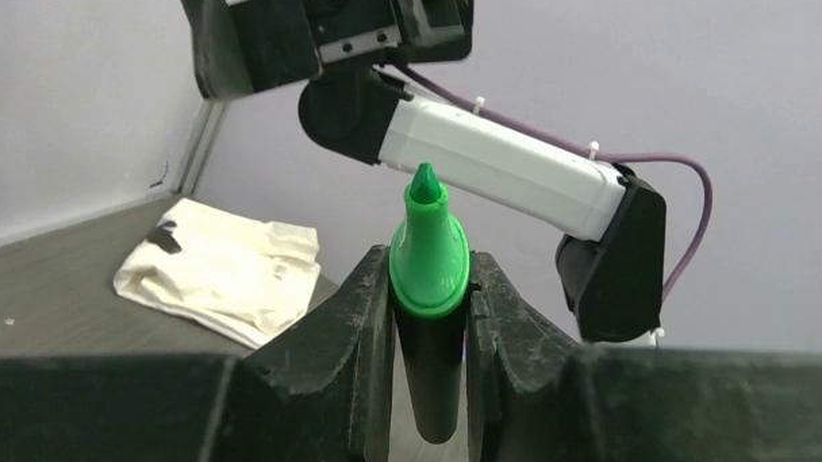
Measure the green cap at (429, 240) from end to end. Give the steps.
True span ≈ 3.0 cm
Edge pixels: (429, 164), (429, 318)
Apparent span = 318 − 164 = 154 px
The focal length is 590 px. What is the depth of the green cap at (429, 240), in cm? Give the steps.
Distance = focal length × true span ÷ apparent span = 590 × 3.0 ÷ 154 = 11.5 cm
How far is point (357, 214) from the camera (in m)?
0.919
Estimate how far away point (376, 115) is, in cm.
39.9
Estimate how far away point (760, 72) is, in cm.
74.8
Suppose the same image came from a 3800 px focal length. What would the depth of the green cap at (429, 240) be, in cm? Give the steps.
Distance = focal length × true span ÷ apparent span = 3800 × 3.0 ÷ 154 = 74.0 cm
